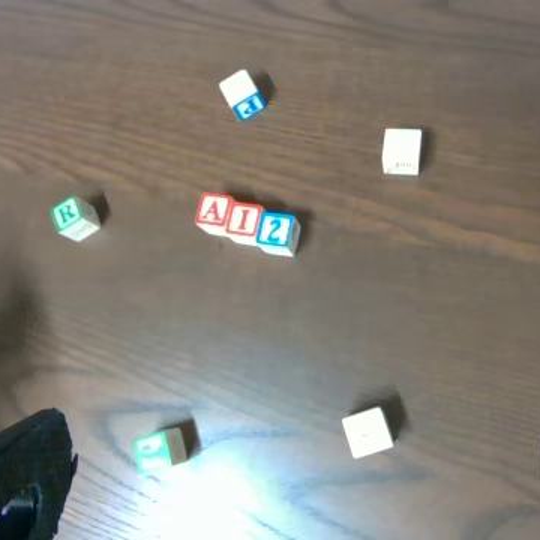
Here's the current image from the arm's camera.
Give me the depth of the block at x=366, y=425.
Options: 36.4cm | 52.5cm
-> 36.4cm
Is the gripper going to be short of the green-lettered cube at x=159, y=449 even after moving 10cm in the direction it points?
Options: No | Yes
-> Yes
You're trying to reach the green-lettered cube at x=159, y=449. Move left or right?
Options: right | left
-> left
Sideways, where's the block at x=366, y=425 compared to the fingertips?
Options: left by 4.9cm | right by 4.9cm
-> right by 4.9cm
Up or down from the gripper's aim in the wrist cam: how far to the green-lettered cube at x=159, y=449?
Options: down by 22.7cm | up by 22.7cm
-> down by 22.7cm
